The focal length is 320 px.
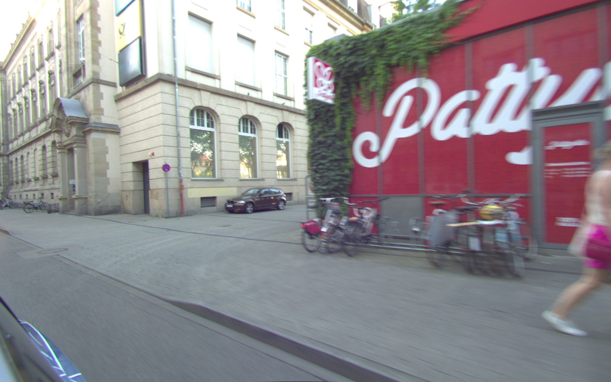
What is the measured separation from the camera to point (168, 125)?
16.6m

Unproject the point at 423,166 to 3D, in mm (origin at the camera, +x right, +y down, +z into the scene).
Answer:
(2779, -514, 7168)

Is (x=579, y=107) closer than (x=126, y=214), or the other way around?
(x=579, y=107)

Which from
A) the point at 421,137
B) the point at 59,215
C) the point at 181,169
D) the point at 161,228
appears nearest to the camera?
the point at 421,137

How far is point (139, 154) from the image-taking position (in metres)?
18.2

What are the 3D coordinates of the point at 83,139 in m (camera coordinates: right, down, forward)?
(-13.37, -3.01, 19.56)

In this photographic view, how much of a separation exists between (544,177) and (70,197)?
25604mm

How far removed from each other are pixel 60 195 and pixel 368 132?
26.7 metres

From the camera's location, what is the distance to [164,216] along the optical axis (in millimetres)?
16335

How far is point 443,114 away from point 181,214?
46.1 ft

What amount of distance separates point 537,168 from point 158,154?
637 inches

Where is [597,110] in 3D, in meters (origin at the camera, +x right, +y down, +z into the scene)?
(4.98, -1.29, 5.32)

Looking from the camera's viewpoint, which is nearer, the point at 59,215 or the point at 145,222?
the point at 145,222

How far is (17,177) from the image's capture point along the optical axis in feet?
126

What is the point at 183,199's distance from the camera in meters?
17.1

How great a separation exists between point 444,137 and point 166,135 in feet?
46.1

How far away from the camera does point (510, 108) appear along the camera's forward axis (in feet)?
20.0

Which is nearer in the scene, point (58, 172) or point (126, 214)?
point (126, 214)

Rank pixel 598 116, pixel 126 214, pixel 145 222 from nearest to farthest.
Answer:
pixel 598 116 < pixel 145 222 < pixel 126 214

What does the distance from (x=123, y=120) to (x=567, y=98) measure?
20952mm

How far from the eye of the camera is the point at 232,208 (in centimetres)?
1778

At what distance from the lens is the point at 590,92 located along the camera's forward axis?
5.42 meters

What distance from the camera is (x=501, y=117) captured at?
6213 mm
